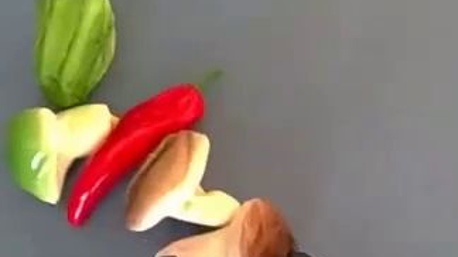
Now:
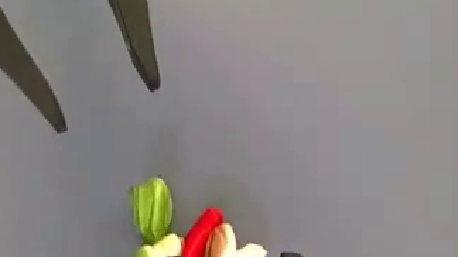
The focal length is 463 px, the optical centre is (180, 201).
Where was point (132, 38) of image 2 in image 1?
moved
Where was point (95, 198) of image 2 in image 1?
out of view
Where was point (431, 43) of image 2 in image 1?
out of view
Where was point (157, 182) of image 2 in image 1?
out of view
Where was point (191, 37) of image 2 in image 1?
out of view
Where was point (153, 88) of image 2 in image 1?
out of view
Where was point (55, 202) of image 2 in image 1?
out of view
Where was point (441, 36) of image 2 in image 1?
out of view
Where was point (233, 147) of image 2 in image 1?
out of view
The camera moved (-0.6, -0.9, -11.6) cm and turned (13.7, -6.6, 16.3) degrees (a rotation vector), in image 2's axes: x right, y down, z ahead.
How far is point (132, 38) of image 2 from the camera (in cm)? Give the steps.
In image 1: it moved, so can't triangulate
Depth by eye ≈ 15.1 cm
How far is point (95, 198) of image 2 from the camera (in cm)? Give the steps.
In image 1: out of view, so can't triangulate
Depth by eye ≈ 30.3 cm
